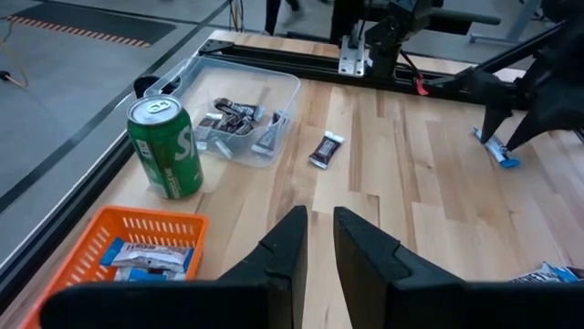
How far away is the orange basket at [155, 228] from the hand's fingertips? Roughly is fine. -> It's 0.25 meters.
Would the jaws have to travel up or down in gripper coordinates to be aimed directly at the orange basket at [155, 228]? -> Move down.
